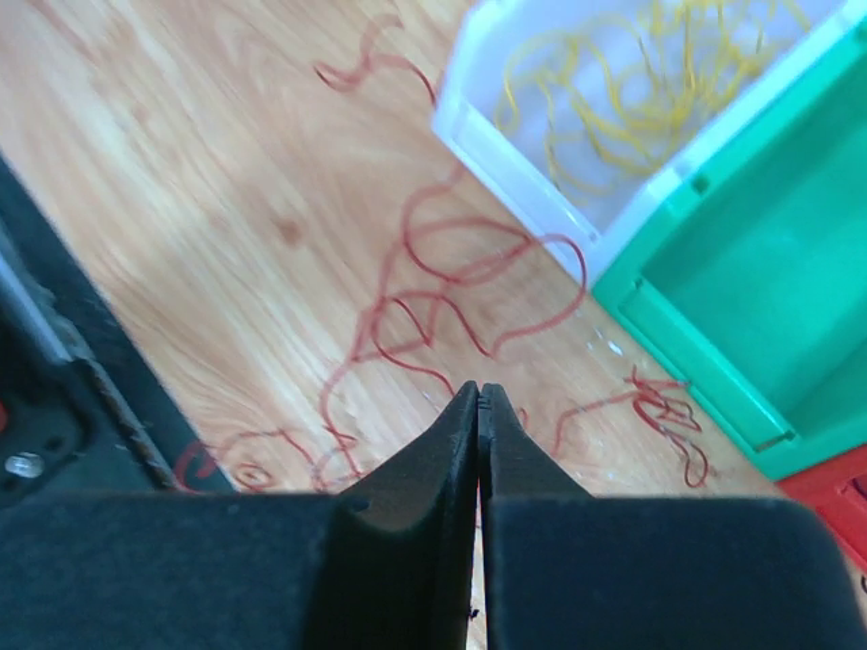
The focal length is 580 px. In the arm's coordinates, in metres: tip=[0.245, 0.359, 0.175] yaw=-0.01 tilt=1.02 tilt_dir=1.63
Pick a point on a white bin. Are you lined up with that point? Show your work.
White bin: pixel (553, 197)
Spot straight below the gripper: (532, 404)
Error right in the picture: about 0.014 m
Error up in the picture: about 0.096 m
Picture right, in the arm's axes = (cos(yaw), sin(yaw)) = (cos(-0.01), sin(-0.01)) = (1.000, -0.010)
Picture up, in the arm's axes = (-sin(yaw), cos(yaw)) = (0.010, 1.000)
Move = error right * picture right + error up * picture up = 0.014 * (1.000, -0.010) + 0.096 * (0.010, 1.000) = (0.015, 0.096) m
Goal = tip + move = (0.245, 0.359) + (0.015, 0.096) = (0.260, 0.455) m
Distance to move = sqrt(0.015^2 + 0.096^2) = 0.097 m
Lined up (within 0.02 m)? 0.097 >= 0.02, so no
